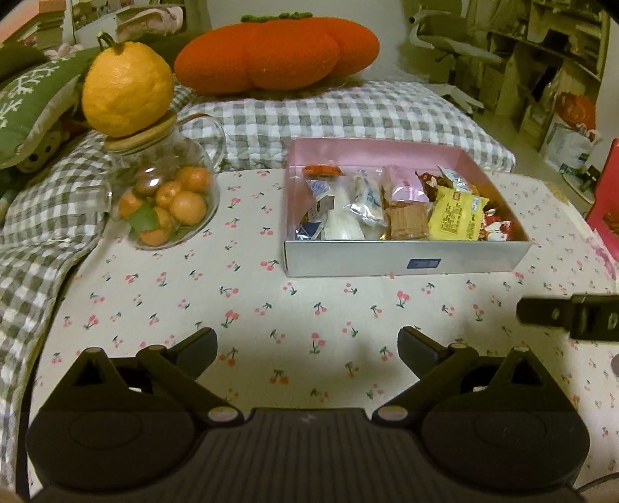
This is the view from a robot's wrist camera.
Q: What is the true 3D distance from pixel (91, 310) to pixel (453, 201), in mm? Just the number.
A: 389
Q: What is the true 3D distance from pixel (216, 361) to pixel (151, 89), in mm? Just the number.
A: 238
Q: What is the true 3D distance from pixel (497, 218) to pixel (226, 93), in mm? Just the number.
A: 416
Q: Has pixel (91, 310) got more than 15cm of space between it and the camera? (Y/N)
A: Y
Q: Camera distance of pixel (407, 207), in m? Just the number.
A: 0.263
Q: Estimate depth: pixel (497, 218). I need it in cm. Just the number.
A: 26.7
